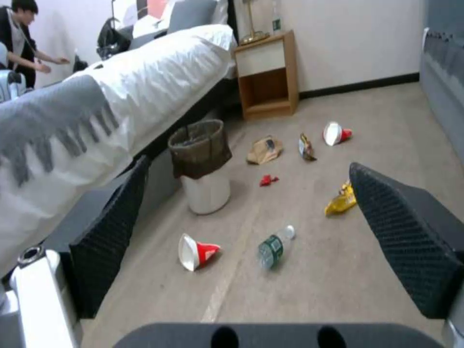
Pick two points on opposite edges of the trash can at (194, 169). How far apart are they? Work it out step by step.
Real span ≈ 22.3 cm
Edge pixels: (174, 175), (226, 161)
Apparent span = sqrt((226 - 174)^2 + (175 - 161)^2) = 54 px
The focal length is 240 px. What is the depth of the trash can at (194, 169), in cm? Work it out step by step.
Depth = focal length * real span / apparent span = 240 * 22.3 / 54 = 99.1 cm
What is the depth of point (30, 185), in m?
0.684
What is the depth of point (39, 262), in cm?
6.2
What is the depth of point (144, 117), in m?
1.055
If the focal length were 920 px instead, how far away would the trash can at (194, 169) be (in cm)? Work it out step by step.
Depth = focal length * real span / apparent span = 920 * 22.3 / 54 = 379.9 cm
